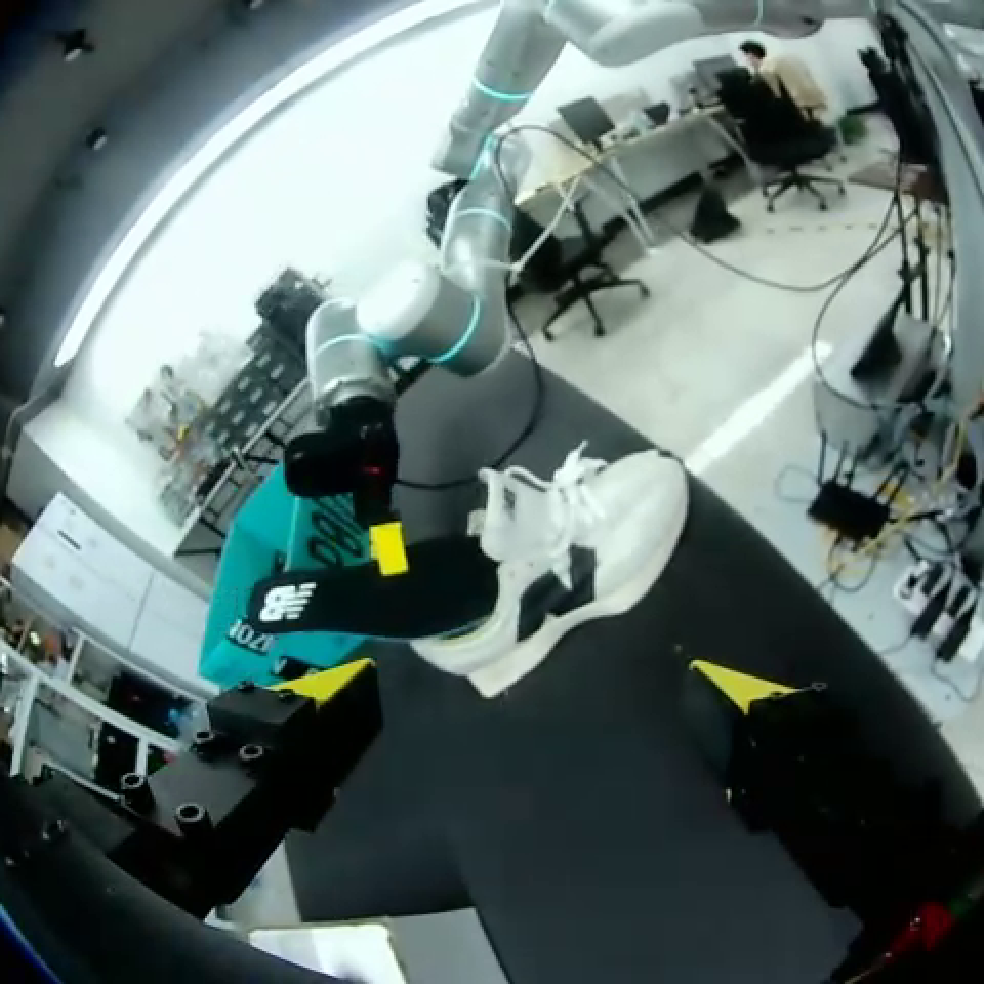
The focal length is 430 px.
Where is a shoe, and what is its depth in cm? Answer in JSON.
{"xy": [581, 542], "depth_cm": 35.3}
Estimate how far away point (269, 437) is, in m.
2.85
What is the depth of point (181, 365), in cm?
233.5
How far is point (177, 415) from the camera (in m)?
2.50
